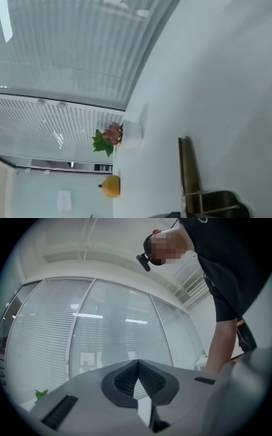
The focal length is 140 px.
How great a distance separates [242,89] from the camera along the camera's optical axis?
92mm

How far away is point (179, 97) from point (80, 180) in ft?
8.29

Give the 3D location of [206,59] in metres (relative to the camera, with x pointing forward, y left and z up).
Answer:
(0.149, -0.075, 0.059)

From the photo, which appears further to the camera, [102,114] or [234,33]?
[102,114]

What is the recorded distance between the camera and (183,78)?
7.67 inches

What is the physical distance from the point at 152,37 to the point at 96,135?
598 mm

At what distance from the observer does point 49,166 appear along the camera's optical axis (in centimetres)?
215.1

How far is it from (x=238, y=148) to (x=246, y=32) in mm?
102

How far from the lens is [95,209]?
2002 mm

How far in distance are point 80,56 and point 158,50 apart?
0.847 feet

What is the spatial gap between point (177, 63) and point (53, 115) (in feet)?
2.42

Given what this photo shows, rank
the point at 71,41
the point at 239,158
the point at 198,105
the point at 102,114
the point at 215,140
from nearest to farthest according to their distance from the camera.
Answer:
the point at 239,158 < the point at 215,140 < the point at 198,105 < the point at 71,41 < the point at 102,114

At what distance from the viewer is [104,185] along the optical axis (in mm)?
560

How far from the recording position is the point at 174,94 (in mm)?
212

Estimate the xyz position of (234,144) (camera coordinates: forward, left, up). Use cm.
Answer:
(8.7, -7.3, -2.4)

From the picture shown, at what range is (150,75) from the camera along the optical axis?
0.38m

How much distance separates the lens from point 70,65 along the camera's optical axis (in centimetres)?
50.1

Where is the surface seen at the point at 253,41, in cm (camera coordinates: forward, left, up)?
(8.9, -8.8, 6.2)

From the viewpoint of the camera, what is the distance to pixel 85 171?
2.28 metres

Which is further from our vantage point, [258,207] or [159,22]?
[159,22]

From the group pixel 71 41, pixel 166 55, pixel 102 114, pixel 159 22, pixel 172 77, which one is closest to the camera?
pixel 172 77

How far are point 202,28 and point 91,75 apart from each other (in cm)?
43.2
